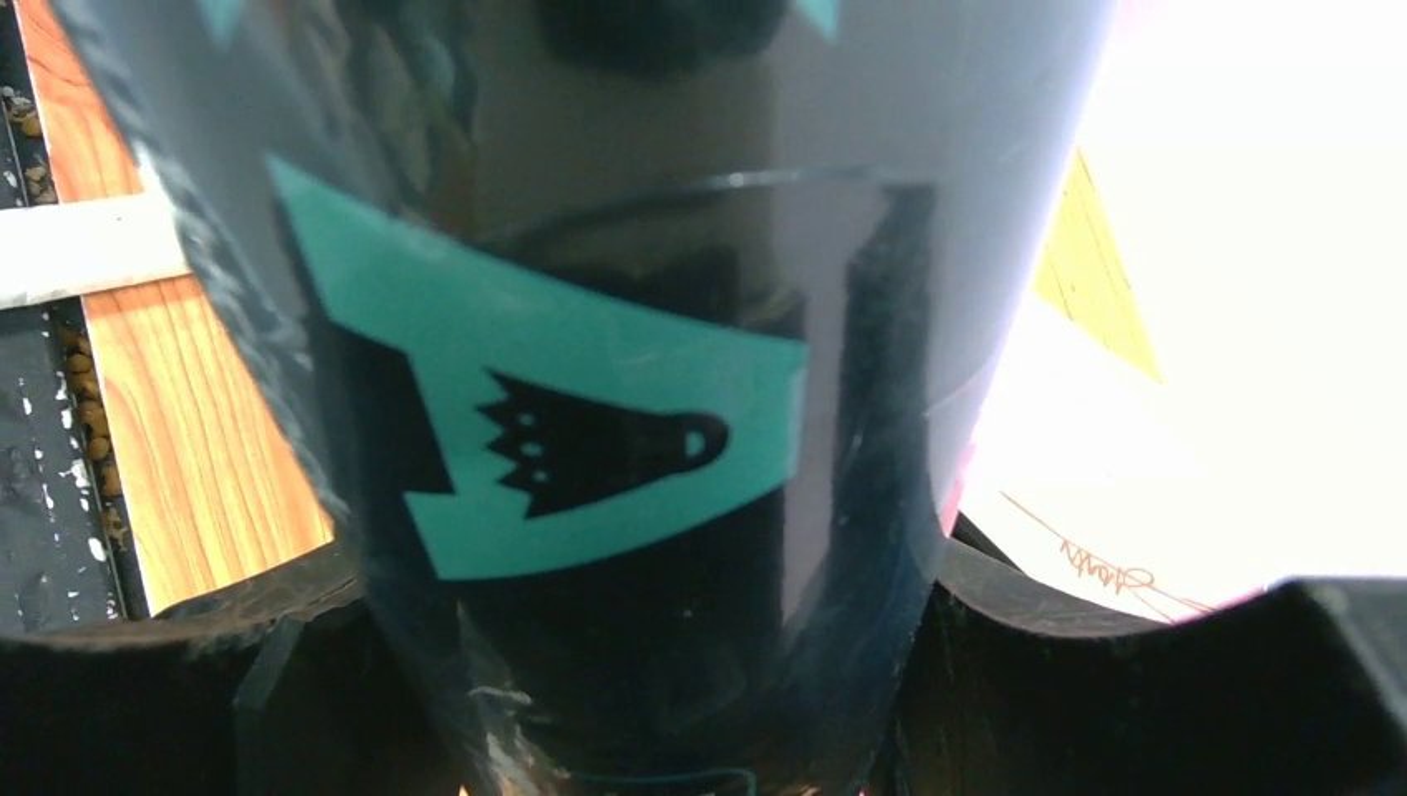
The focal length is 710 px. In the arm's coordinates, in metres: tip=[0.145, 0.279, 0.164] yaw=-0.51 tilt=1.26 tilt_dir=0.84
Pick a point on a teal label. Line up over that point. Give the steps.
Teal label: at (613, 407)
Where the gripper would land: (470, 544)
Offset right in the picture: about -0.053 m, after correcting for the viewing angle (in raw pixels, the point is right of the landing spot)
Offset up in the picture: about -0.015 m, after correcting for the viewing angle (in raw pixels, the point is above the landing spot)
Picture right, in the arm's axes = (cos(yaw), sin(yaw)) = (cos(-0.51), sin(-0.51)) = (0.873, -0.488)
Picture up, in the arm's axes = (-sin(yaw), cos(yaw)) = (0.488, 0.873)
Move = offset right * picture right + offset up * picture up = -0.053 * (0.873, -0.488) + (-0.015) * (0.488, 0.873) = (-0.054, 0.013) m
New position = tip + move = (0.145, 0.279) + (-0.054, 0.013) = (0.091, 0.292) m
Length of the move = sqrt((-0.054)^2 + 0.013^2) = 0.056 m
Already lined up (within 0.02 m)? 0.056 >= 0.02, so no
